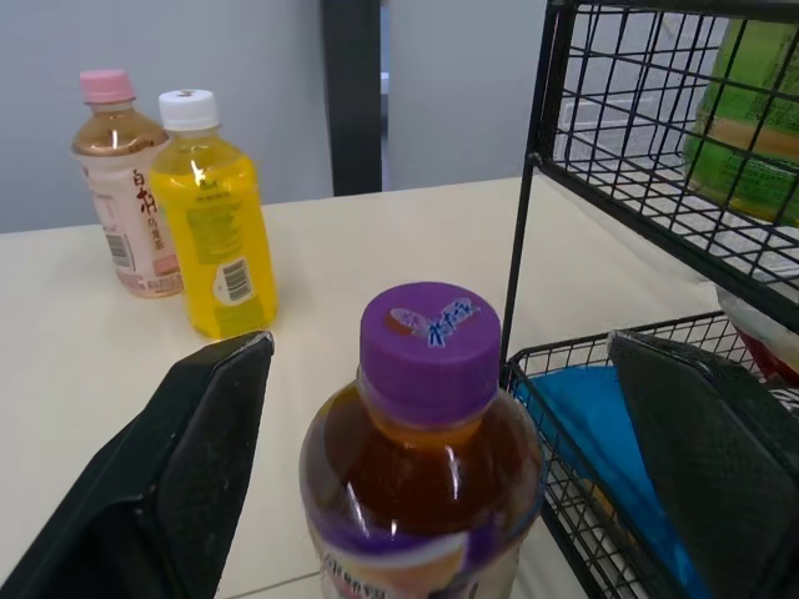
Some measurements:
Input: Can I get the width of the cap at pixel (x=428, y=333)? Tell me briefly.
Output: Looks like 2.7 cm.
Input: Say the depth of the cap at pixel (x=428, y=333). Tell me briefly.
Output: It's 9.3 cm away.
